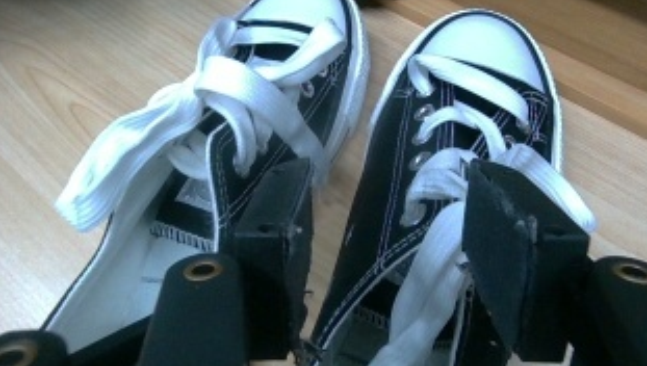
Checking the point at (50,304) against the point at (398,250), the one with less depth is the point at (398,250).
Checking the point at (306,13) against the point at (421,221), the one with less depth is the point at (421,221).
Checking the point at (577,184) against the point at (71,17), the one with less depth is the point at (577,184).
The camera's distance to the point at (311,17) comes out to 22.8 centimetres.
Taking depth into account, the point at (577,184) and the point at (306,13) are 16.3 centimetres apart.
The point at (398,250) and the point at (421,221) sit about 1.3 centimetres from each other.
